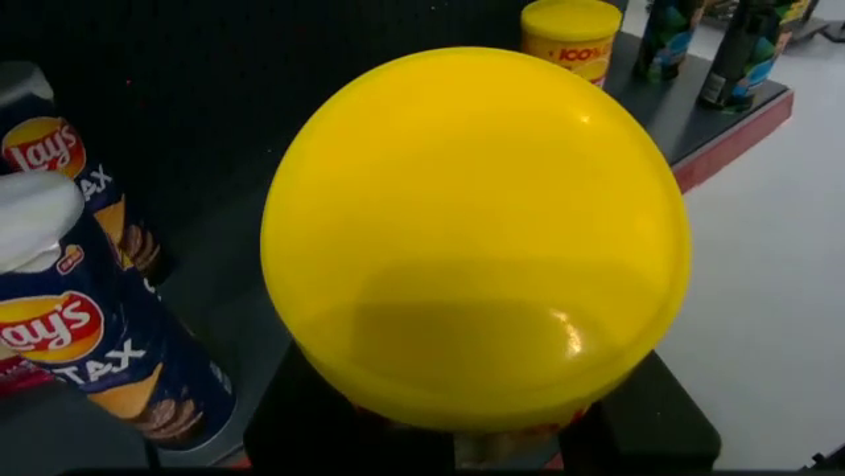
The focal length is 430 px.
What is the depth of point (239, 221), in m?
0.489
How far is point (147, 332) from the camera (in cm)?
23.7
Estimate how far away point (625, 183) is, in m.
0.070
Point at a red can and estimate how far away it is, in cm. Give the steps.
Position in the image: (475, 238)
Edges: (330, 99), (615, 385)
Size in pixels = √((615 - 330)² + (385 - 99)²) = 404 px
Real size ≈ 6.6 cm
Depth = focal length · real size / size in pixels = 430 · 6.6 / 404 = 7.0 cm
